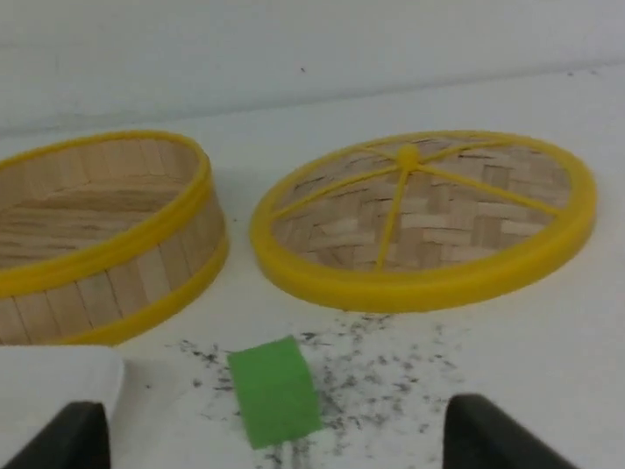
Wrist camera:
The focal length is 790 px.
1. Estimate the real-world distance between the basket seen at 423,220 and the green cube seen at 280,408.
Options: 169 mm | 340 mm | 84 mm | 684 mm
169 mm
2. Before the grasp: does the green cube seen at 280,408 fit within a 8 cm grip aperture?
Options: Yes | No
Yes
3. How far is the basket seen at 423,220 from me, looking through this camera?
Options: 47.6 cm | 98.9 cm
47.6 cm
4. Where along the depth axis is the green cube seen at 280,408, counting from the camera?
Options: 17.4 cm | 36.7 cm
36.7 cm
